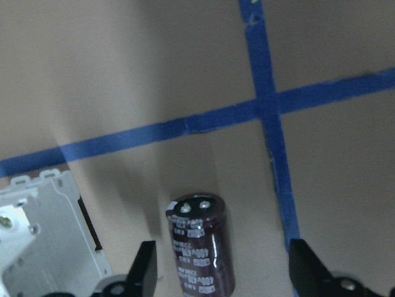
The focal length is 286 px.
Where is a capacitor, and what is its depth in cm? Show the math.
Pixel: (201, 244)
Edges: (173, 249), (230, 242)
Span in pixels = √((230 - 173)² + (249 - 242)²) = 57 px
Physical span ≈ 2.9 cm
Distance from the camera = focal length · physical span / span in pixels = 286 · 2.9 / 57 = 14.6 cm
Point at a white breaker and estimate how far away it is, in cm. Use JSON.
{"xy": [36, 241], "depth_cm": 12.1}
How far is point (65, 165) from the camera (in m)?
0.157
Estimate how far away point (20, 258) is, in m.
0.111
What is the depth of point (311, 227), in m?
0.163
